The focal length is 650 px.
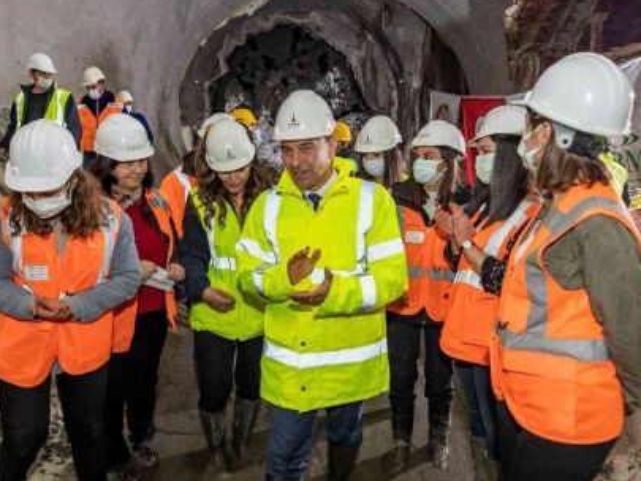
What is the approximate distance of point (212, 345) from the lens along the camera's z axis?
123 inches

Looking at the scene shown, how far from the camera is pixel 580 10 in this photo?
25.2 feet

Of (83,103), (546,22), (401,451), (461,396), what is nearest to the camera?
(401,451)

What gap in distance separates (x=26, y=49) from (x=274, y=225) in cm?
438

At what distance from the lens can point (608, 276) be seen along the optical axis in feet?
5.31

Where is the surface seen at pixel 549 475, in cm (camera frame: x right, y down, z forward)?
(61, 62, 178)

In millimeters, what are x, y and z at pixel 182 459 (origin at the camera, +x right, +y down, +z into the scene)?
(-715, 1131, 3411)

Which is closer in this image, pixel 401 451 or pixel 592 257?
pixel 592 257

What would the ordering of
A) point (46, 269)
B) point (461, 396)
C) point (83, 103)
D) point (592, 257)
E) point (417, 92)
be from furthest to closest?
point (417, 92) → point (83, 103) → point (461, 396) → point (46, 269) → point (592, 257)

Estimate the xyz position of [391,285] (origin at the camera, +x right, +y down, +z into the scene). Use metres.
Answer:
(0.25, 0.16, 2.34)

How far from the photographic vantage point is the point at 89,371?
2.36 meters

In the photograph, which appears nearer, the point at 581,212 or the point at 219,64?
the point at 581,212

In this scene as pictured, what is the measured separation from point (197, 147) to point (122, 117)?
445 millimetres

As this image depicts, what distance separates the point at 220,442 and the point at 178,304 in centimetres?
243

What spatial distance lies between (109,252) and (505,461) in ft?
4.94

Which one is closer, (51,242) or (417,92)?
(51,242)

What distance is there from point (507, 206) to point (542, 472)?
1055mm

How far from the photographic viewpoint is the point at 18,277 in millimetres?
2229

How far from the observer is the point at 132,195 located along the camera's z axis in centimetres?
294

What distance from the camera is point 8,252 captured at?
2215 mm

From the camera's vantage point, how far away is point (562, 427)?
173 centimetres

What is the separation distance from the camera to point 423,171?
3506 mm

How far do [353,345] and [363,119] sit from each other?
377 inches
